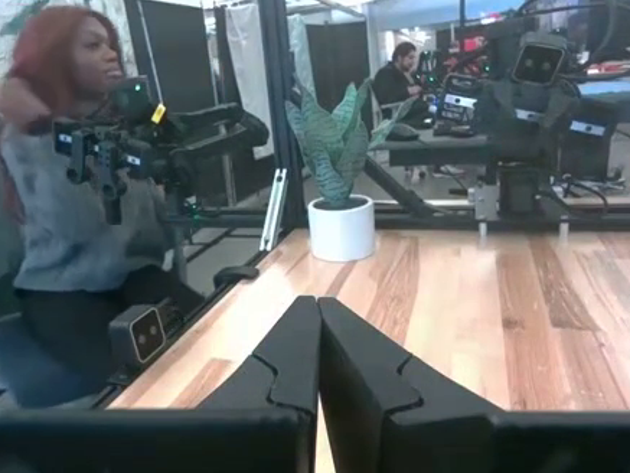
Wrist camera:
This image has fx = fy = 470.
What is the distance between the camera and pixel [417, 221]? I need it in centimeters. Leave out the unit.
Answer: 77.3
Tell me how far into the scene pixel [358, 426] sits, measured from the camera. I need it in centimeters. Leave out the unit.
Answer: 7.3
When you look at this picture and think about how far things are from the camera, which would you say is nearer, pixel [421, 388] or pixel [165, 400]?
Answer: pixel [421, 388]
